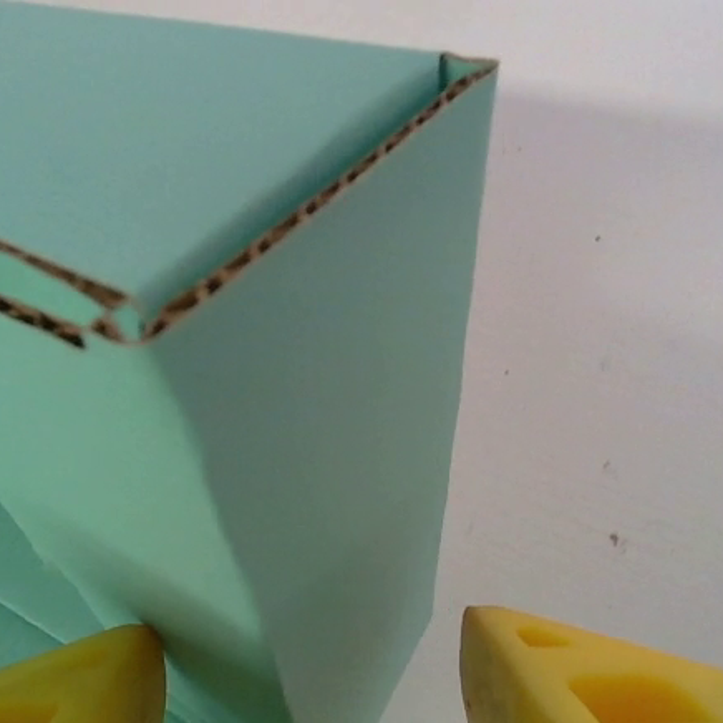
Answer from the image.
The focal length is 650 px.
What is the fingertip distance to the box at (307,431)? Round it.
4 cm
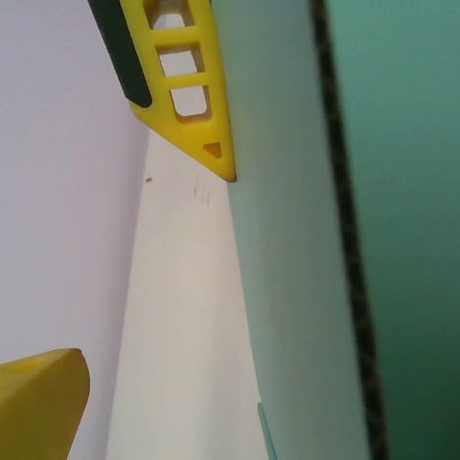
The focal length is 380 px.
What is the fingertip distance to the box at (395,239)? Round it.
5 cm
